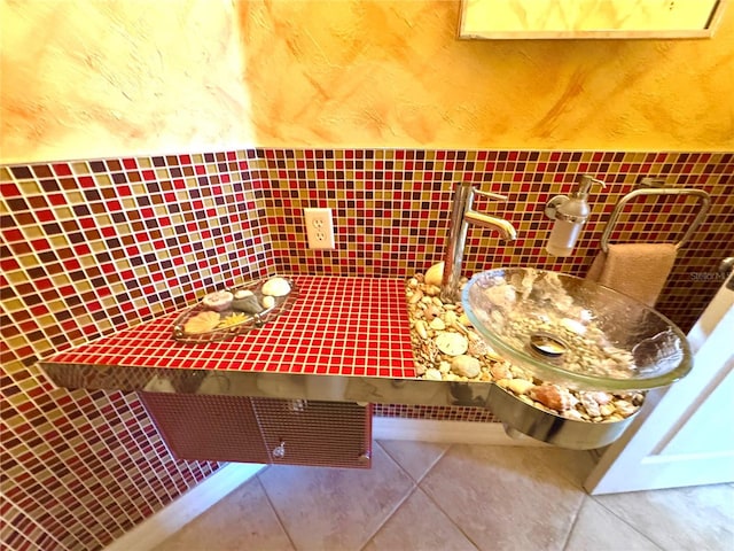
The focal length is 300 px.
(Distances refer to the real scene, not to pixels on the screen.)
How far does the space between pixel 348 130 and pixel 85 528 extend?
131 cm

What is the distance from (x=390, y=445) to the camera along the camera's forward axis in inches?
52.0

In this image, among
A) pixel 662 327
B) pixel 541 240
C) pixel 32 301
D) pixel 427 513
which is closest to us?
pixel 32 301

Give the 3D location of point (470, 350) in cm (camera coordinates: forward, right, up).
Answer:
(70, 25, -18)

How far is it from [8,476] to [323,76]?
116cm

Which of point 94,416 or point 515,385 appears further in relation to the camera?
point 94,416

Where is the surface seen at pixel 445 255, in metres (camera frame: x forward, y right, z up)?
(0.84, 0.22, 0.06)

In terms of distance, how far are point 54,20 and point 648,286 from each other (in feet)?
4.92

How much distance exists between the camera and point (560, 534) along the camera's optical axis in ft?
3.40

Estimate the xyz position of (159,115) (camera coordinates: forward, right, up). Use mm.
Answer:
(650, -453, 350)

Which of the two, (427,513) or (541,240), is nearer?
(541,240)

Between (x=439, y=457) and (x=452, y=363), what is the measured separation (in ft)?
2.76

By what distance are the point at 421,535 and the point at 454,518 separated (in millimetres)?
138

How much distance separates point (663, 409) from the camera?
36.0 inches

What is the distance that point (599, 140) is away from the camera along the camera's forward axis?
77cm

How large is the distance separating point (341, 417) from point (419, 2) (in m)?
1.05

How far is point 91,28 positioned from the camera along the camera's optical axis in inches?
21.4

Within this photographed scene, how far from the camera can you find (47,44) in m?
0.52

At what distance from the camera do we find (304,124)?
774mm

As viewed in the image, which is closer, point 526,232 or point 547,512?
point 526,232

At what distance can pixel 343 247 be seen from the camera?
93cm

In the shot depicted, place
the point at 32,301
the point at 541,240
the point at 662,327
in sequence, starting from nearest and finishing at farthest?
the point at 32,301
the point at 662,327
the point at 541,240

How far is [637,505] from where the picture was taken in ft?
3.64
